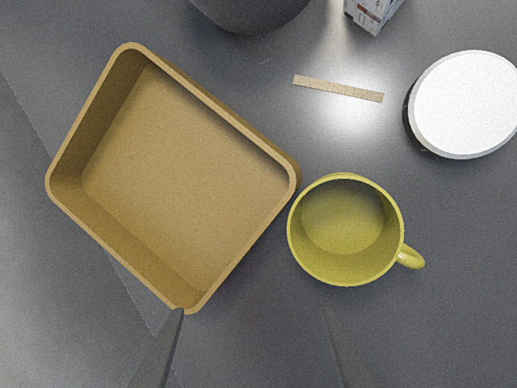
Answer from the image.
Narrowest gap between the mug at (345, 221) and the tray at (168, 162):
0.6 cm
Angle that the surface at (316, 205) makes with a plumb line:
90 deg
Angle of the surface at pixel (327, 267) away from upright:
1 deg
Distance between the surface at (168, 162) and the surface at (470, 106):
28.5 cm
